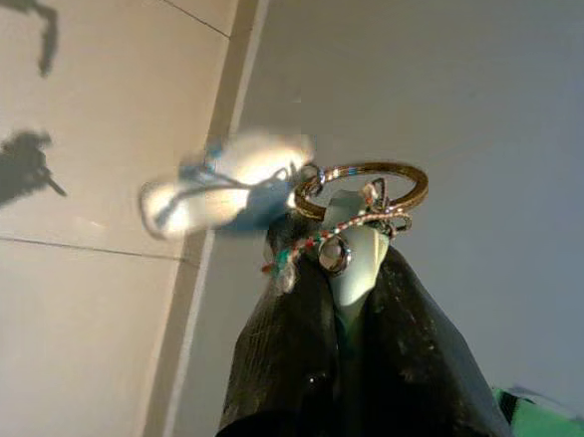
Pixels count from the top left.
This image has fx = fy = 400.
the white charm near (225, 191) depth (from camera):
10.0 cm
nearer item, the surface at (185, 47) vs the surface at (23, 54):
The surface at (23, 54)
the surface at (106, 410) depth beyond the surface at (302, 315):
76.7 cm
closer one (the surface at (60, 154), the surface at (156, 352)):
The surface at (60, 154)
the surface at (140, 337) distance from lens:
86.0 cm
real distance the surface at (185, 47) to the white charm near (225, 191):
85.8 cm
